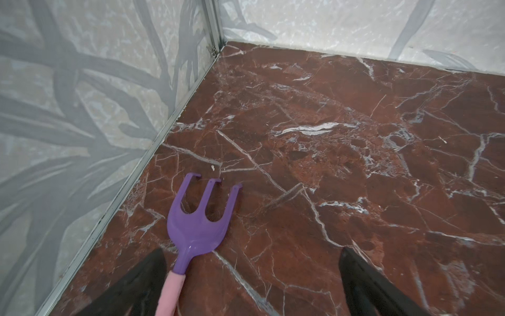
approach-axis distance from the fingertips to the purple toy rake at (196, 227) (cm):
8
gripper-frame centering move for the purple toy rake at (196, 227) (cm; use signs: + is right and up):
-6, -6
